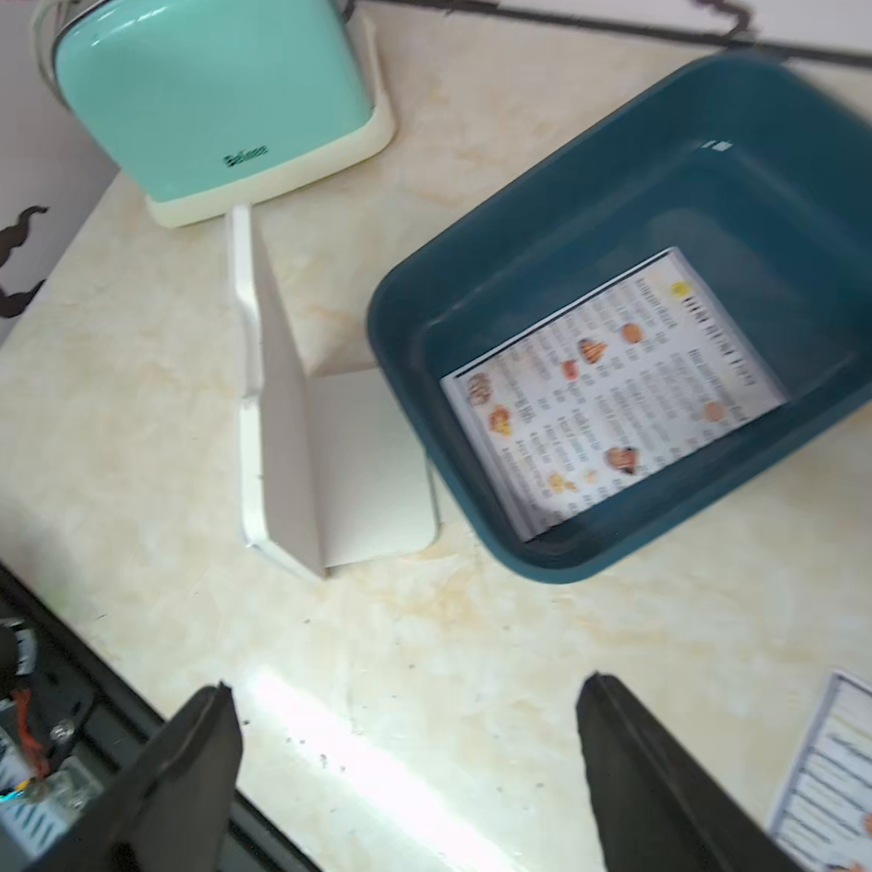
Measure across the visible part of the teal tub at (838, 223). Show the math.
Real size ~ 25.5 cm
Edges: (561, 147), (779, 462)
Size in the image = sqrt((779 - 561)**2 + (462 - 147)**2) = 383 px
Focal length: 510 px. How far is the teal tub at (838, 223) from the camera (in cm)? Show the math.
Depth = focal length * real size / size in the image = 510 * 25.5 / 383 = 34.0 cm
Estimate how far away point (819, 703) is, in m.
0.309
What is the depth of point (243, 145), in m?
0.478
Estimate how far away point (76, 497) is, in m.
0.496
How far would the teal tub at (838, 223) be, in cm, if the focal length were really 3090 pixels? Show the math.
Depth = focal length * real size / size in the image = 3090 * 25.5 / 383 = 205.7 cm
